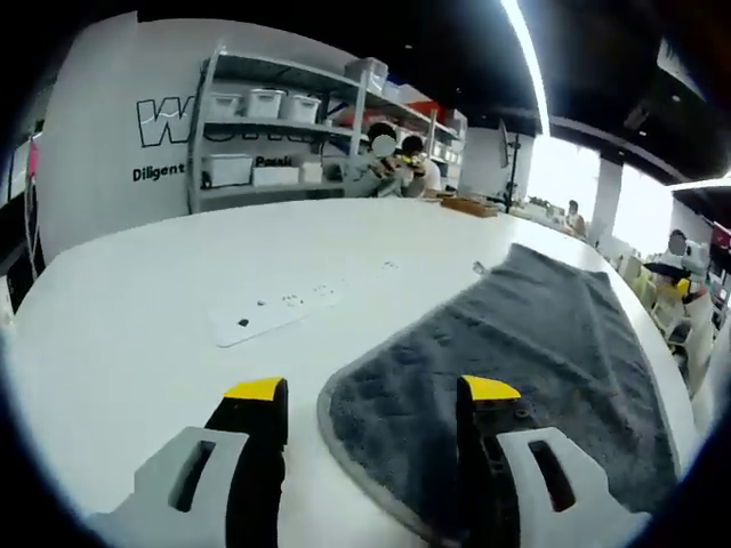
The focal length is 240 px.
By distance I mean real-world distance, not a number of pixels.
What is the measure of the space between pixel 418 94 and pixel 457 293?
4.689m

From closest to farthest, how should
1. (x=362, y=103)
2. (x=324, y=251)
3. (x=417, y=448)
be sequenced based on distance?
(x=417, y=448) → (x=324, y=251) → (x=362, y=103)

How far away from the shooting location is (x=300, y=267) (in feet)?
1.034

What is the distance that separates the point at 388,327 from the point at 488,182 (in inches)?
238.71

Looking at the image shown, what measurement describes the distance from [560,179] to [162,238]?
6.447 meters

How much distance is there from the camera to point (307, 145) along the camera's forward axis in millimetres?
2471

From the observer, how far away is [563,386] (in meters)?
0.140

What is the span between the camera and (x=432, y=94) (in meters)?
3.615

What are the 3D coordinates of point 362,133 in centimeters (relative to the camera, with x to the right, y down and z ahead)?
(-9.3, -173.6, 262.9)

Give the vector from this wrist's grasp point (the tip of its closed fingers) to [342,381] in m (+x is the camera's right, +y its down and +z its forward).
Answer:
(-0.016, 0.019, 0.021)

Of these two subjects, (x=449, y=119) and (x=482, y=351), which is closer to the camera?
(x=482, y=351)

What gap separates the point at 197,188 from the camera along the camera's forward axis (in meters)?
1.306

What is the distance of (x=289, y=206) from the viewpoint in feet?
2.404

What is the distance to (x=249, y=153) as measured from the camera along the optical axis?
199.9 cm

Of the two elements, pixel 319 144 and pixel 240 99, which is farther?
pixel 319 144

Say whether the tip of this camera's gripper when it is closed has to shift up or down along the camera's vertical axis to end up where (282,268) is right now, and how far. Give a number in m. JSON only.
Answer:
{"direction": "up", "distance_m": 0.057}

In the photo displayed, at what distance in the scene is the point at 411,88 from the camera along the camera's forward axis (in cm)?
332.7

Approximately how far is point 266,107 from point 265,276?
5.937ft

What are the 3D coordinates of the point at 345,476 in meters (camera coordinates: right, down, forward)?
(-0.013, 0.103, 0.091)

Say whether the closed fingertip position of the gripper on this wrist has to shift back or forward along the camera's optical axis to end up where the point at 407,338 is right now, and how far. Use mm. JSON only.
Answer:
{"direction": "forward", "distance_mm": 70}

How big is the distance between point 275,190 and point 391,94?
6.147 feet

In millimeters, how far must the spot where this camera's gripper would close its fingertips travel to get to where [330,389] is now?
34

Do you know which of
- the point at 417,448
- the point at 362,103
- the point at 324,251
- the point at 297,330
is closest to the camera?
the point at 417,448

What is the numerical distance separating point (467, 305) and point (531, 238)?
0.784 meters

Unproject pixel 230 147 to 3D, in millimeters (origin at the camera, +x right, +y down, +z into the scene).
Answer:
(-1348, -1214, 1817)

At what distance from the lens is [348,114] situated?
262.3 cm

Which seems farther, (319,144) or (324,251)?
(319,144)
